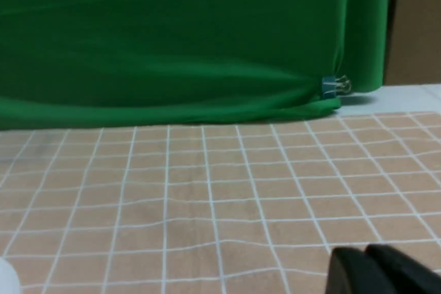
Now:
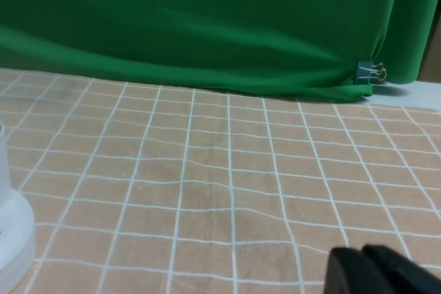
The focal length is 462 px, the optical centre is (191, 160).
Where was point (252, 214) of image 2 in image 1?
[237, 244]
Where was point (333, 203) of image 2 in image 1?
[315, 221]
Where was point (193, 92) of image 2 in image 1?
[168, 129]
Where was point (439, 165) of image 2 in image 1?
[414, 167]
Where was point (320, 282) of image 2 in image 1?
out of view
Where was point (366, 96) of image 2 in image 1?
[335, 109]
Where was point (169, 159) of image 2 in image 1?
[150, 200]
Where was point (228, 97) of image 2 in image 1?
[202, 129]
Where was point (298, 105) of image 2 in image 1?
[271, 127]
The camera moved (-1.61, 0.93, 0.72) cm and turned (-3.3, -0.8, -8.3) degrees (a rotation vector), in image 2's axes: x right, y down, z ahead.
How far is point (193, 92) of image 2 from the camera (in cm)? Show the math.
Match in image 1: (168, 129)
Lens distortion: small
Corrected for the turn = (168, 129) rotated by (3.3, 0.8, 8.3) degrees = (181, 100)
Disparity in x = 181 − 193 = -12 px
Pixels from centre = 181 − 191 = -10 px
Depth = (focal length × move right − pixels from centre × move ahead) / disparity = (462 × (-1.61) − (-10) × 0.72) / (-12) = (-743.82 − (-7.2)) / (-12) = -736.62 / (-12) = 61.4 cm
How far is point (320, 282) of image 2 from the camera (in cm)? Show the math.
Match in image 1: out of view, so can't triangulate
Estimated depth ≈ 34.3 cm
